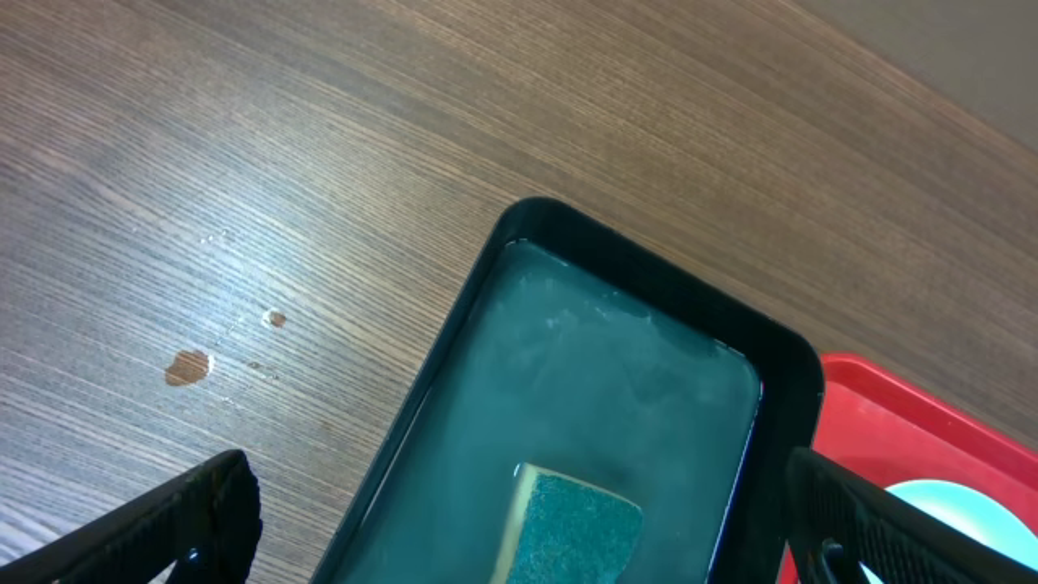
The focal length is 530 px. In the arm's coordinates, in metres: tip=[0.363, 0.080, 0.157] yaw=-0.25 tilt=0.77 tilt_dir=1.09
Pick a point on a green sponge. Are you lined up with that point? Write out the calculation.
Green sponge: pixel (574, 524)
Spot straight below the gripper: (440, 458)
Offset right in the image ~ 0.057 m
Offset up in the image ~ -0.027 m
Image right, in the arm's axes = (cos(yaw), sin(yaw)) = (cos(-0.25), sin(-0.25)) = (0.969, -0.247)
Image up, in the arm's axes = (-sin(yaw), cos(yaw)) = (0.247, 0.969)
Move = offset right * image right + offset up * image up = 0.057 * (0.969, -0.247) + (-0.027) * (0.247, 0.969) = (0.049, -0.040) m
Target = tip + move = (0.363, 0.080) + (0.049, -0.040) = (0.412, 0.040) m
Length of the move = sqrt(0.049**2 + (-0.040)**2) = 0.063 m
Lined up (within 0.02 m)? 0.063 >= 0.02, so no
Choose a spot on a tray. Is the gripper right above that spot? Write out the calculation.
Tray: pixel (539, 224)
Spot straight below the gripper: (440, 458)
Offset right in the image ~ 0.043 m
Offset up in the image ~ 0.115 m
Image right, in the arm's axes = (cos(yaw), sin(yaw)) = (cos(-0.25), sin(-0.25)) = (0.969, -0.247)
Image up, in the arm's axes = (-sin(yaw), cos(yaw)) = (0.247, 0.969)
Move = offset right * image right + offset up * image up = 0.043 * (0.969, -0.247) + 0.115 * (0.247, 0.969) = (0.070, 0.101) m
Target = tip + move = (0.363, 0.080) + (0.070, 0.101) = (0.433, 0.181) m
Length of the move = sqrt(0.070**2 + 0.101**2) = 0.123 m
Lined up (within 0.02 m)? 0.123 >= 0.02, so no
